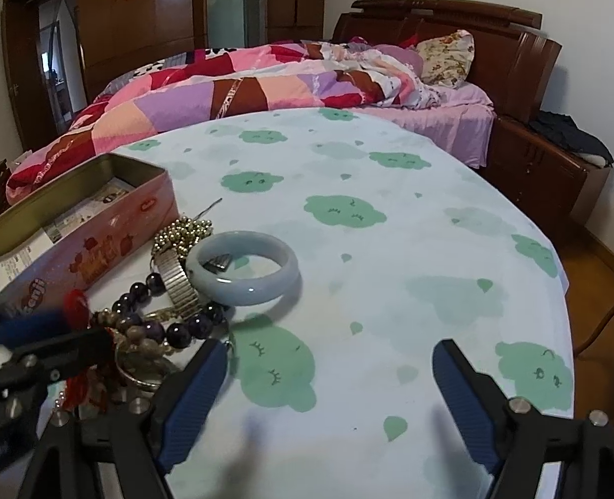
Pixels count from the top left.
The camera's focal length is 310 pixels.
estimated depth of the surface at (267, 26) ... 258cm
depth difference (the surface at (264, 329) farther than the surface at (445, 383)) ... 8cm
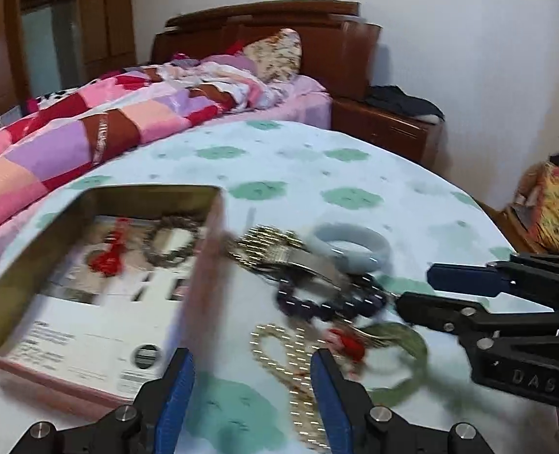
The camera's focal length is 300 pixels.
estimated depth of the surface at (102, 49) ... 240cm
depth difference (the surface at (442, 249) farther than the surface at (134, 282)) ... 6cm
